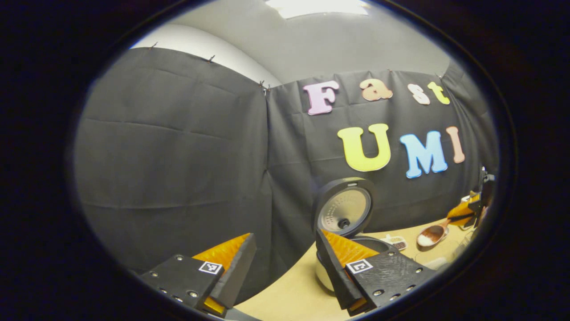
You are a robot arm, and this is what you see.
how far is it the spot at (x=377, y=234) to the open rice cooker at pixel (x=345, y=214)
~45.1 cm

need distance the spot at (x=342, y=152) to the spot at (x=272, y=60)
~265.1 cm

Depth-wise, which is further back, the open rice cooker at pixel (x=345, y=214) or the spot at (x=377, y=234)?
The spot at (x=377, y=234)

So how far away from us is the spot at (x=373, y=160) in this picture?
~74.3 cm

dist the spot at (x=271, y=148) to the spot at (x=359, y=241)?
~88.4 cm

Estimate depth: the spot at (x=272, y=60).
~216.3 cm

